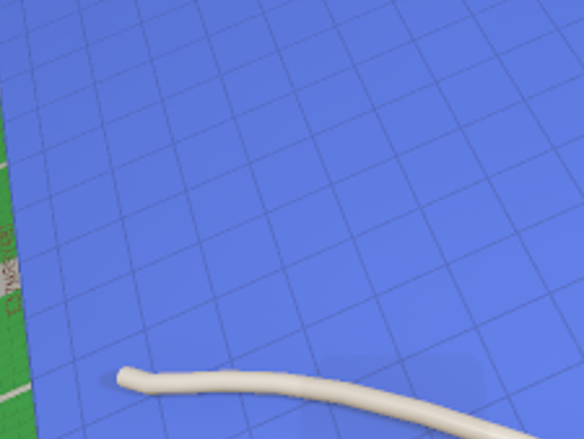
Less than 11 cm between the lens and the point at <393, 100>?
1: No
2: Yes
1
How much distance separates the camera from the point at <286, 344>?
1: 5 cm
2: 21 cm
3: 8 cm
4: 13 cm
2
Does the camera see the point at <377, 180> from a shorter distance than the point at <463, 302>?
1: No
2: Yes
1
If I'm looking through this camera, how far away is the point at <323, 58>?
1: 73 cm
2: 27 cm
3: 120 cm
4: 44 cm
2
